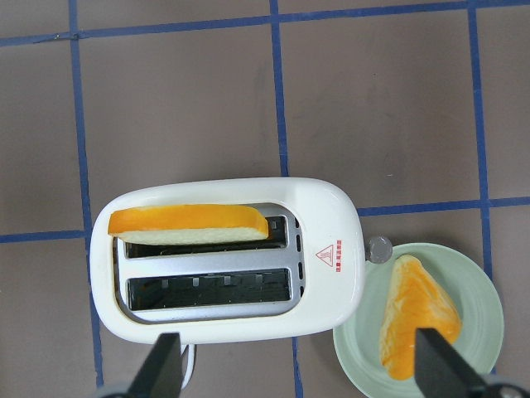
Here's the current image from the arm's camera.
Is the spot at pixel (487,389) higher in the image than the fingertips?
no

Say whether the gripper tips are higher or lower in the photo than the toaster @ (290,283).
lower

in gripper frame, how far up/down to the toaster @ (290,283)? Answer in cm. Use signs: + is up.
-2.3

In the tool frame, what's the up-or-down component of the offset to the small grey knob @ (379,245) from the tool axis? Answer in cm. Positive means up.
+0.4

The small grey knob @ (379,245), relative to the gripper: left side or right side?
right

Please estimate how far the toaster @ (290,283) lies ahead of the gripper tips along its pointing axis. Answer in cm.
14.6

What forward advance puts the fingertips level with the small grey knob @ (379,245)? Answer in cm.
16.6

